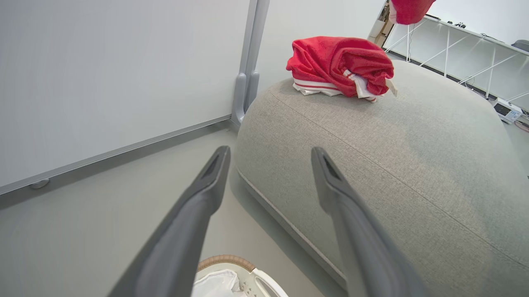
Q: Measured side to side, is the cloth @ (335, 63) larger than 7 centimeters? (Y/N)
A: Y
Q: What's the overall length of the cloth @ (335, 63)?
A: 18.7 centimeters
